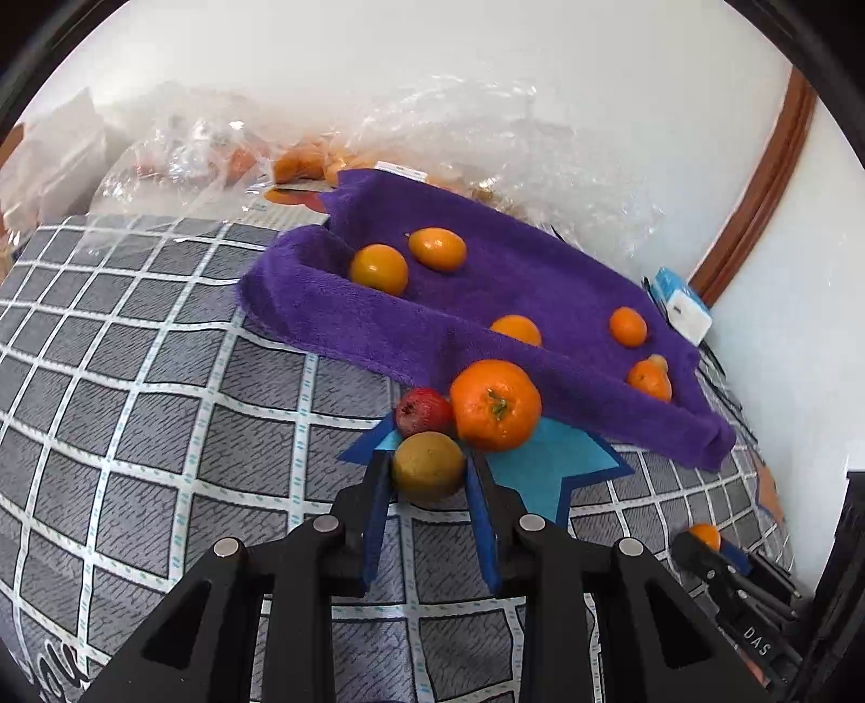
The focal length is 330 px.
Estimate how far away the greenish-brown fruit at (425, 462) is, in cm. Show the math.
Actual size ≈ 2.5 cm
Edges: (416, 434), (439, 501)
Size in the image = √((439 - 416)² + (501 - 434)²) = 71 px
Depth = focal length · actual size / size in the image = 330 · 2.5 / 71 = 11.6 cm
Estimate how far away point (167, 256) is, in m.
0.15
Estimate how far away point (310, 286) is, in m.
0.14
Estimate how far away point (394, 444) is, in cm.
13.8
